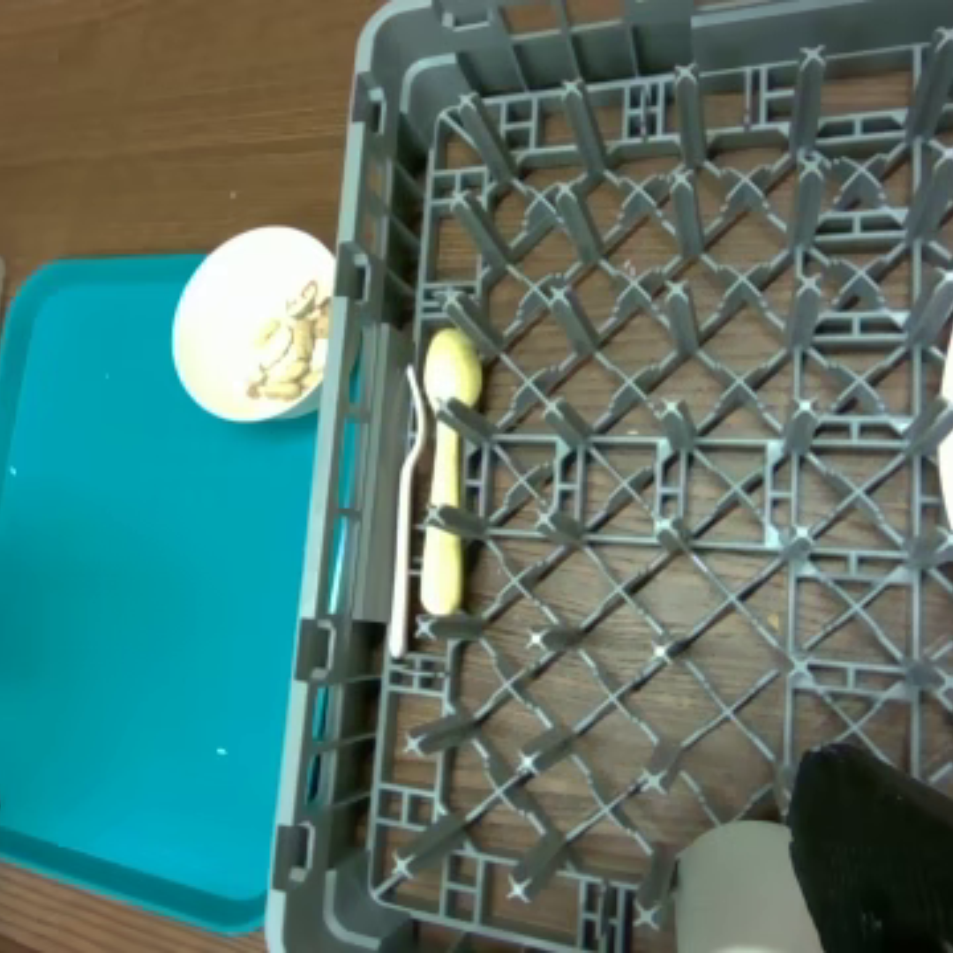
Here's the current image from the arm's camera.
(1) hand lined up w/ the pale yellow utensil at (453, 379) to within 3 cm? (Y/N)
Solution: N
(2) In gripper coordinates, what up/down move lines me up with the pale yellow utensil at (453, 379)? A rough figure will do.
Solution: down by 8 cm
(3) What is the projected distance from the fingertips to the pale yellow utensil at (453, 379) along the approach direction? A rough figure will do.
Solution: 37 cm
